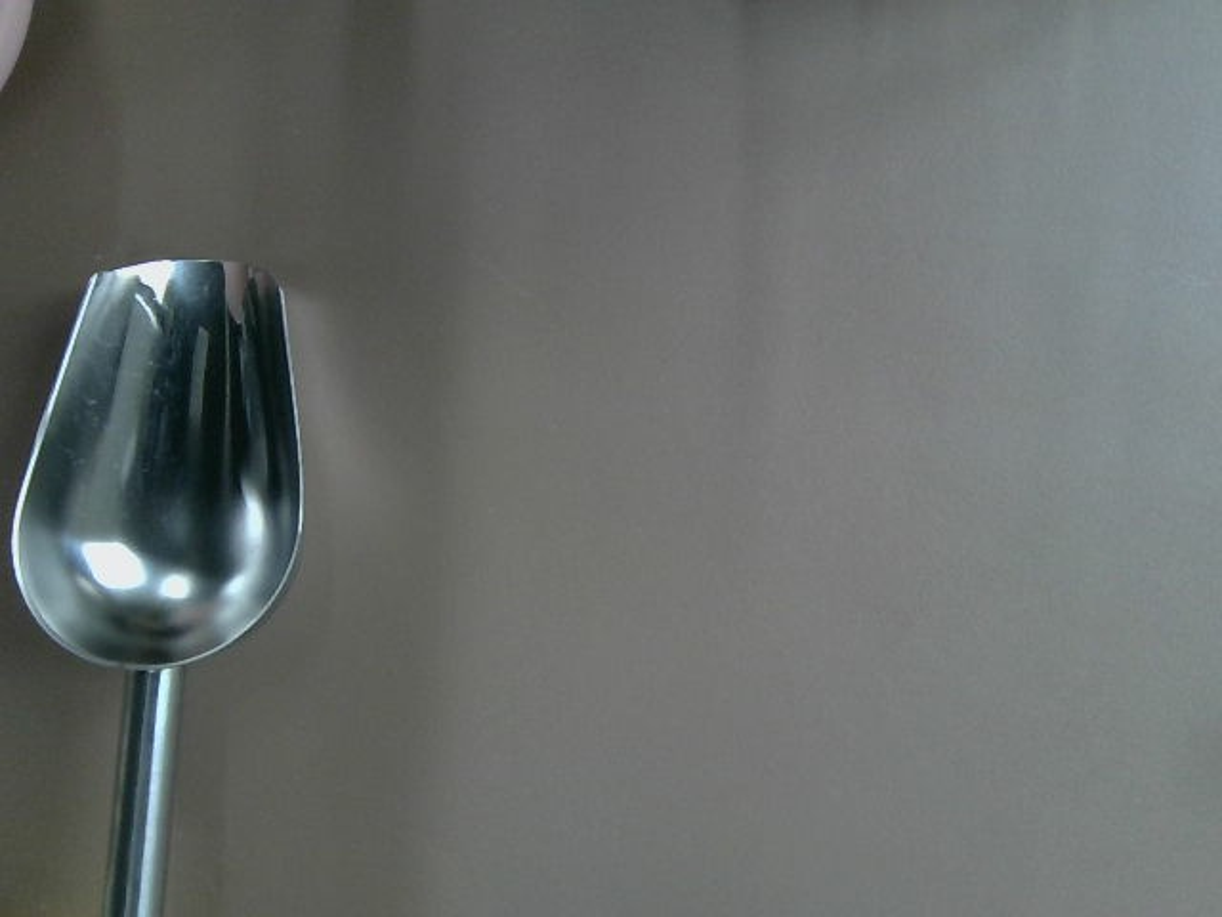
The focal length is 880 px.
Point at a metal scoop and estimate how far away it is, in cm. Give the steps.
Position in the image: (159, 507)
Opposite edges: (12, 544), (264, 614)
Span in pixels = √((264 − 12)² + (614 − 544)²) = 262 px
Physical span ≈ 8.7 cm
Depth = focal length × physical span / span in pixels = 880 × 8.7 / 262 = 29.2 cm
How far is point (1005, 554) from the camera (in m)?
0.35
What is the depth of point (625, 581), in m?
0.35
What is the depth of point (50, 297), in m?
0.34
